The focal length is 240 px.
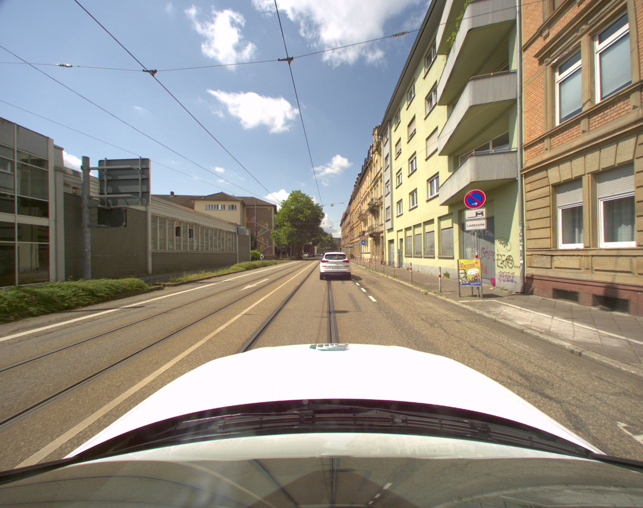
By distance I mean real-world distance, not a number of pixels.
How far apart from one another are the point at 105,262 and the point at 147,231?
392 cm

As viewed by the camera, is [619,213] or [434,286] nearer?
[619,213]

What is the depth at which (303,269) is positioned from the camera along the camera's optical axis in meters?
22.8

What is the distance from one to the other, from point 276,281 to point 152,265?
11373mm

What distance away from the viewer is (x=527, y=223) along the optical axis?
26.6ft

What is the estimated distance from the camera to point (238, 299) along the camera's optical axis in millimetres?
8064

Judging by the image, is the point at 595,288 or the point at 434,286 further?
the point at 434,286

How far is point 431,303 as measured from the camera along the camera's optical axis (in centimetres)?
739

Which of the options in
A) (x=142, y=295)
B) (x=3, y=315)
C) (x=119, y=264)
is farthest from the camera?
(x=119, y=264)

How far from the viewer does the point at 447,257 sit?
13.5 m

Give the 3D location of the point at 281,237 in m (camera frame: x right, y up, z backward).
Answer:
(-10.64, 3.63, -57.06)

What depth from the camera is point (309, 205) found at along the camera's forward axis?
58.7 metres

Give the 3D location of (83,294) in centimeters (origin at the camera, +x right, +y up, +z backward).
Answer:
(-798, -135, -792)

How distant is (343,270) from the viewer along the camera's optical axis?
13.4 meters

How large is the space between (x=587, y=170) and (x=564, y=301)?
3.46 metres

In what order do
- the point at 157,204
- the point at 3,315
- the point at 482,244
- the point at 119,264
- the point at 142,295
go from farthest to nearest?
the point at 157,204 → the point at 119,264 → the point at 482,244 → the point at 142,295 → the point at 3,315

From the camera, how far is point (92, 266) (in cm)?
1357

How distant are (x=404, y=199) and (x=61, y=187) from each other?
71.6 ft

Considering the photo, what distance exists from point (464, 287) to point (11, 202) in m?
21.0

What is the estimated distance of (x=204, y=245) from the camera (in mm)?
26083

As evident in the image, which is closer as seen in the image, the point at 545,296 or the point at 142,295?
the point at 545,296

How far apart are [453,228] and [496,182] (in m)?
4.40

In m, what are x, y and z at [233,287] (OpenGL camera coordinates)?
(-4.29, -1.60, -11.15)
